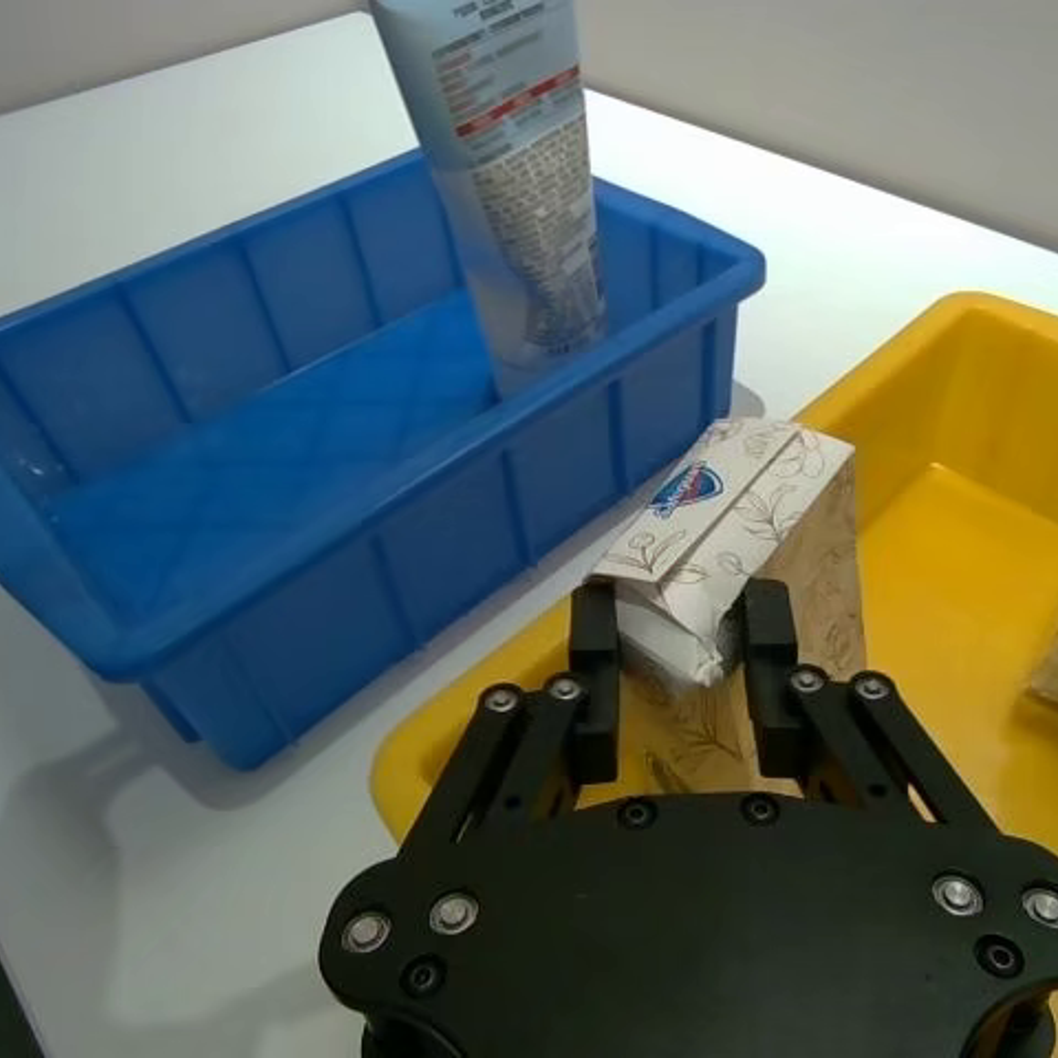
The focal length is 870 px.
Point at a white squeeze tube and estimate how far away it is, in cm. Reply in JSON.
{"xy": [483, 67], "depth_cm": 22.3}
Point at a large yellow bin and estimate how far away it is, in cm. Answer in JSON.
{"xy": [1003, 424], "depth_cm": 28.2}
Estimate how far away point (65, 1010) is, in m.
0.208
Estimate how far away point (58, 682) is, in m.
0.272
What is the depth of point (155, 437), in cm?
34.3
